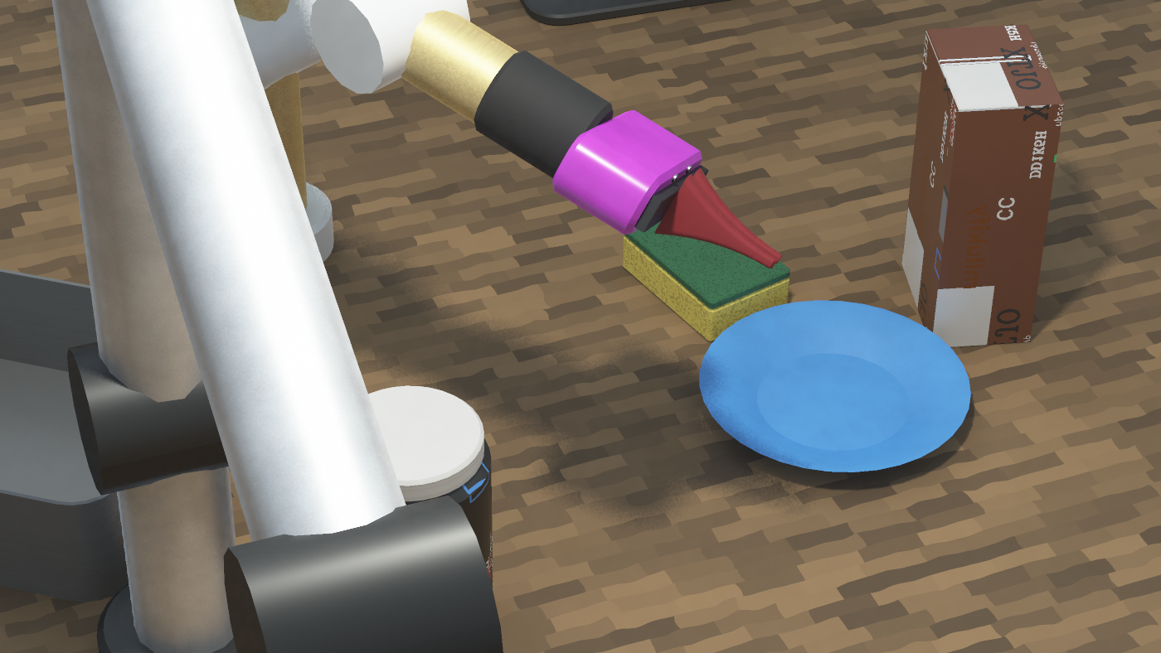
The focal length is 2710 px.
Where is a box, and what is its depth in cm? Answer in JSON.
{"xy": [981, 183], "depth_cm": 166.4}
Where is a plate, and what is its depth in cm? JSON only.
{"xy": [834, 386], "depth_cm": 170.5}
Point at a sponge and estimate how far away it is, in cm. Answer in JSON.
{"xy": [703, 279], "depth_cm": 174.3}
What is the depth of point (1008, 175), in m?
1.663
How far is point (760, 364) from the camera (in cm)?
171.7
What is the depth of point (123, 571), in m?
1.553
